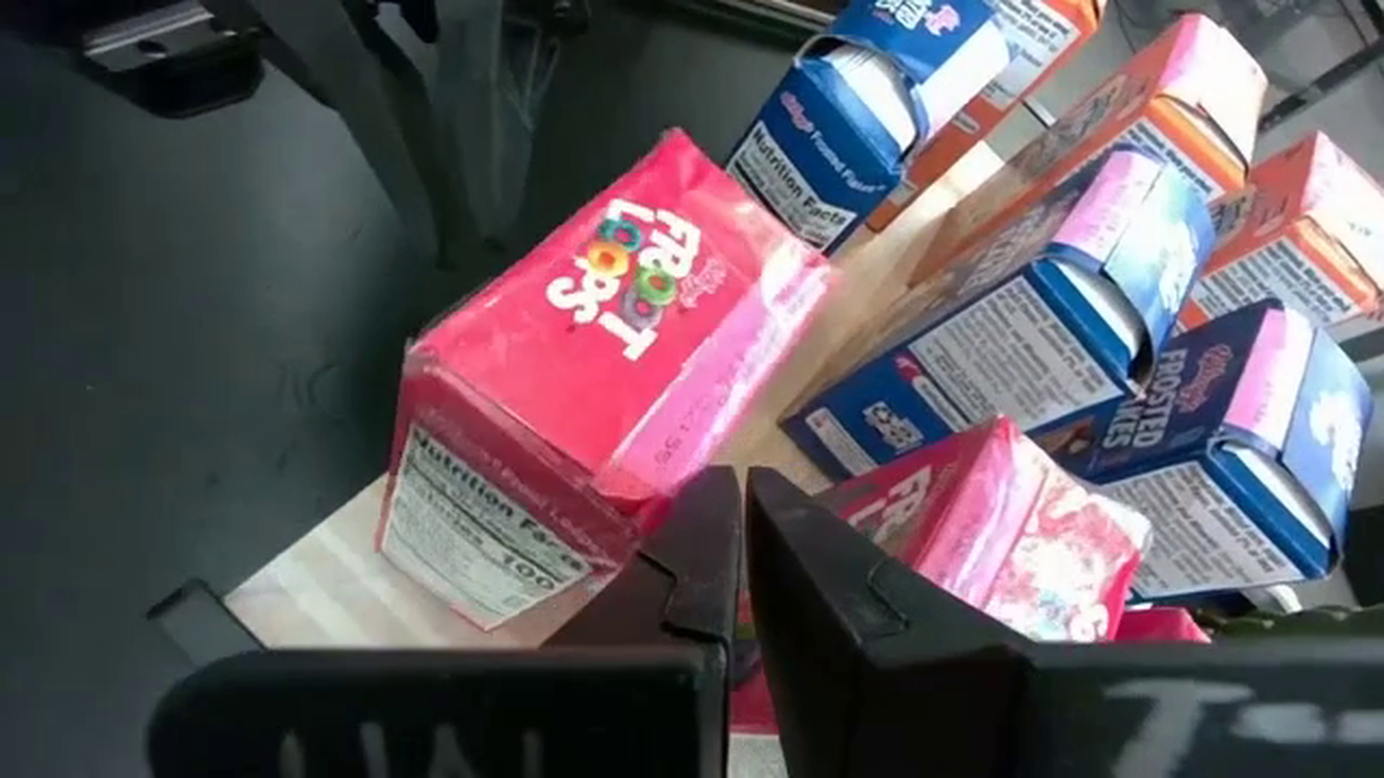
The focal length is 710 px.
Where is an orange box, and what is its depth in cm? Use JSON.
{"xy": [1045, 33], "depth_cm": 22.8}
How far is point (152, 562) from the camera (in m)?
0.291
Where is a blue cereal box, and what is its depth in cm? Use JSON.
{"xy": [1030, 333], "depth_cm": 16.9}
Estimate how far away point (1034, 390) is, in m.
0.176
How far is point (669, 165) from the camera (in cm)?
12.9
